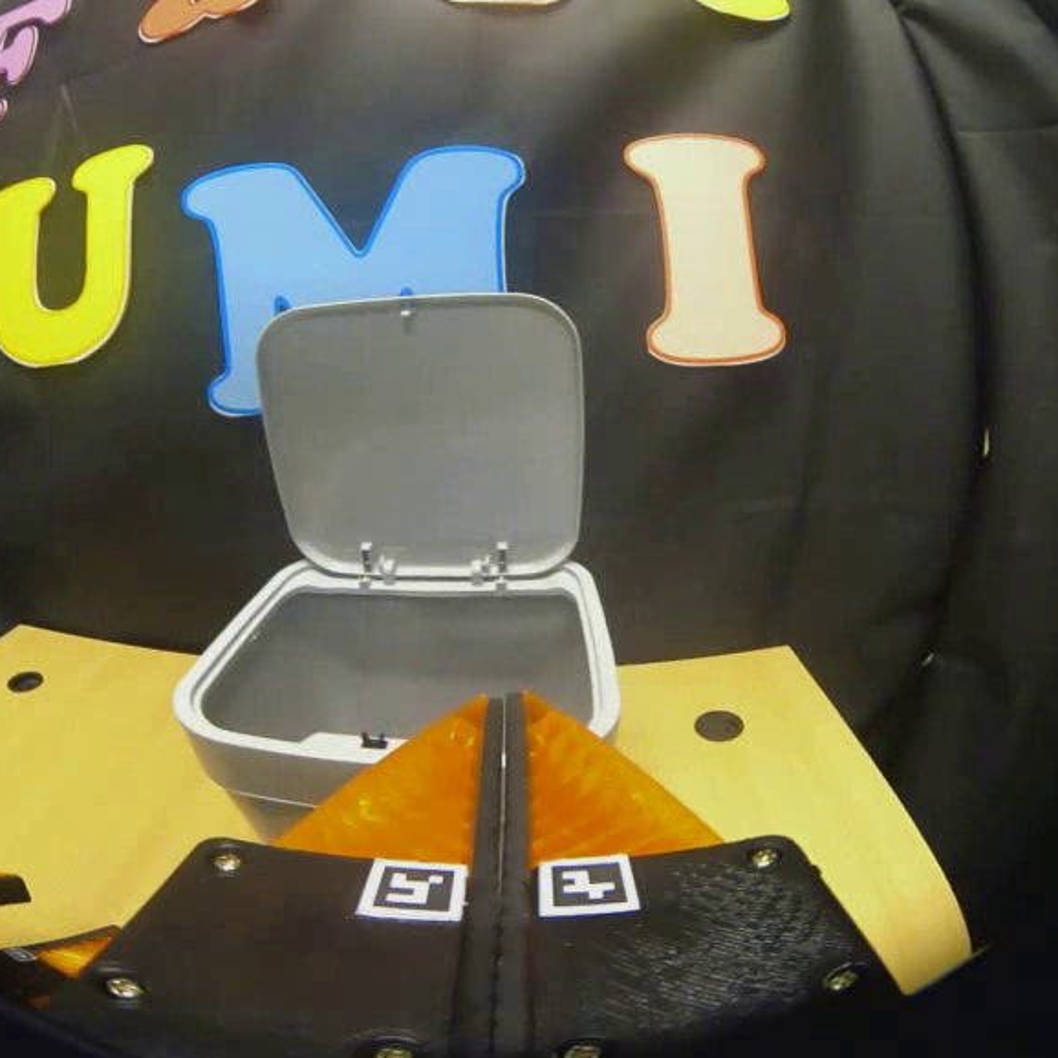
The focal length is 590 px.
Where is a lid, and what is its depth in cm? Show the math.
Position in the image: (416, 387)
Opposite edges: (267, 439), (582, 432)
Apparent size = sqrt((582 - 267)^2 + (439 - 432)^2) = 315 px
Actual size: about 19.7 cm
Distance from the camera = focal length * actual size / apparent size = 590 * 19.7 / 315 = 36.9 cm
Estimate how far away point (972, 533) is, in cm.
59.9
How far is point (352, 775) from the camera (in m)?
0.193
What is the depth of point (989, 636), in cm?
55.3
